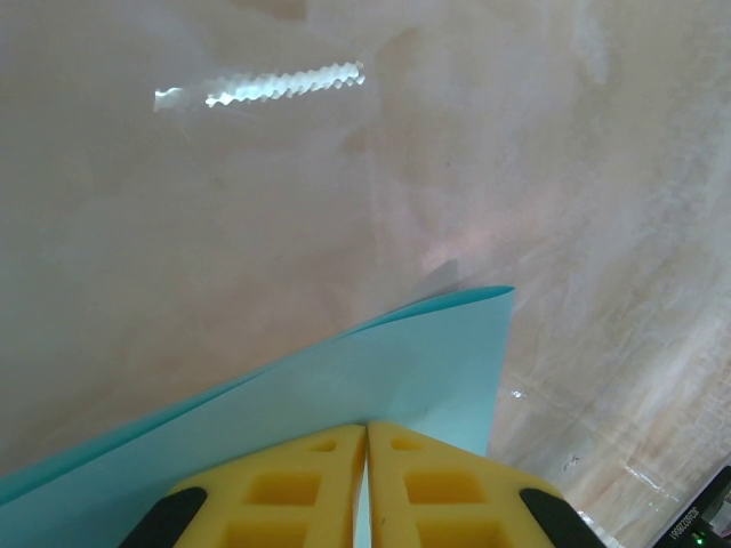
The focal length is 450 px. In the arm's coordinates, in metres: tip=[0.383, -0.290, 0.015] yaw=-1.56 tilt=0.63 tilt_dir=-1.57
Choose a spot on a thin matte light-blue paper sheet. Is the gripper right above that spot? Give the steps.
Thin matte light-blue paper sheet: pixel (419, 365)
Spot straight below the gripper: (362, 441)
Gap right in the picture ≈ 0.012 m
Gap up in the picture ≈ 0.016 m
Picture right, in the arm's axes = (cos(yaw), sin(yaw)) = (cos(-1.56), sin(-1.56)) = (0.011, -1.000)
Picture up, in the arm's axes = (-sin(yaw), cos(yaw)) = (1.000, 0.011)
Move = gap right × picture right + gap up × picture up = 0.012 × (0.011, -1.000) + 0.016 × (1.000, 0.011) = (0.016, -0.012) m
Goal = tip + move = (0.383, -0.290) + (0.016, -0.012) = (0.399, -0.302) m
Distance to move = √(0.016² + (-0.012)²) = 0.02000 m
Lined up (within 0.02 m)? 0.02000 ≥ 0.02, so no
